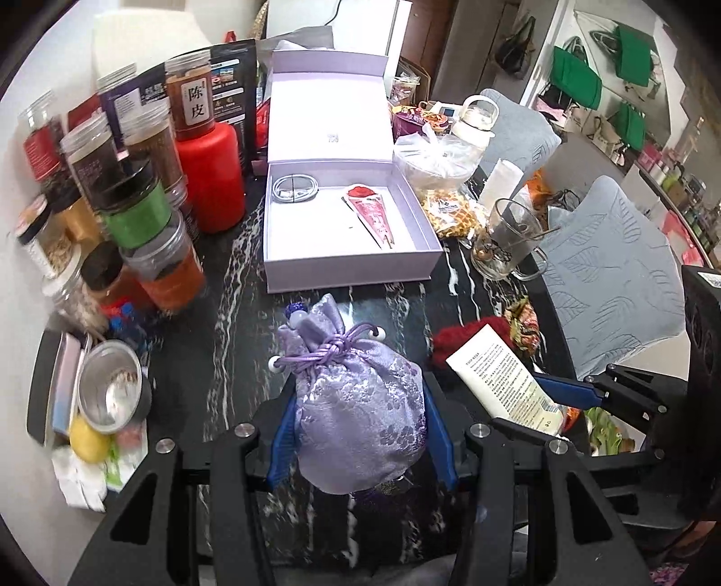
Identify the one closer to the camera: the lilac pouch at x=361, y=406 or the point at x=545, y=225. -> The lilac pouch at x=361, y=406.
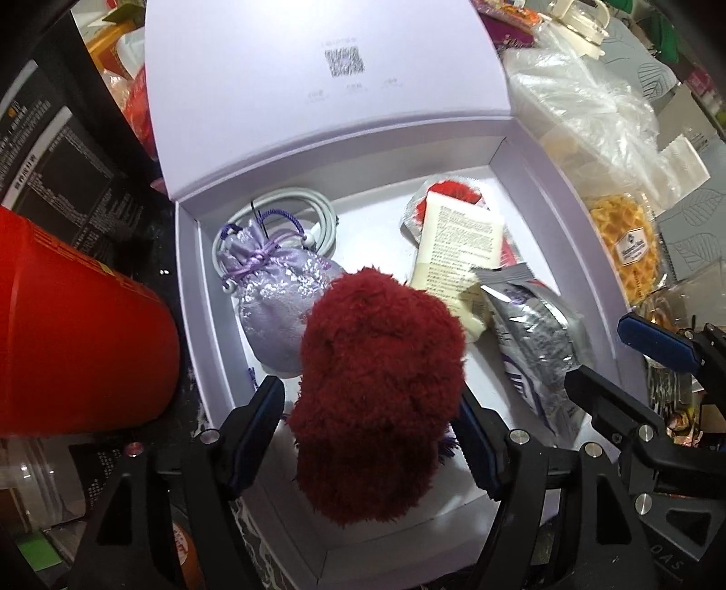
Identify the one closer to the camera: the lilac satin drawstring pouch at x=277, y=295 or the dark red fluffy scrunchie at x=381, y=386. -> The dark red fluffy scrunchie.
